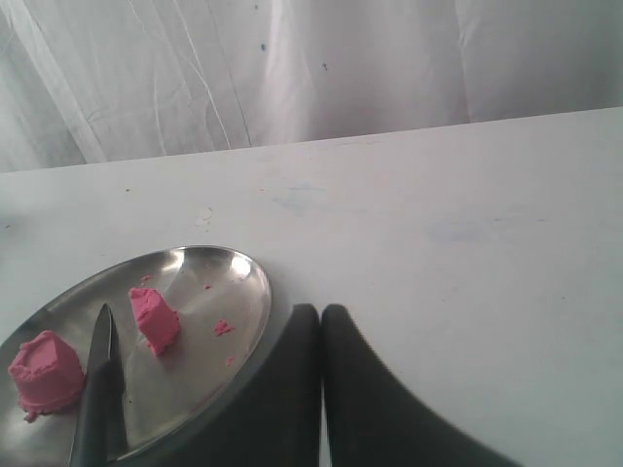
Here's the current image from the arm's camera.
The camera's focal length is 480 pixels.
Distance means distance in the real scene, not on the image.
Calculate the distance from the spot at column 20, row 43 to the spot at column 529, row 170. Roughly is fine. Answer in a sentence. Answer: Measured in 3D, the distance from the spot at column 20, row 43 to the spot at column 529, row 170 is 39 inches.
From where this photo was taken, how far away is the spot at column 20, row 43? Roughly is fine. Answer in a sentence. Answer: The camera is separated from the spot at column 20, row 43 by 39 inches.
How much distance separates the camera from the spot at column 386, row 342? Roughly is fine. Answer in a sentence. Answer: The spot at column 386, row 342 has a depth from the camera of 15 inches.
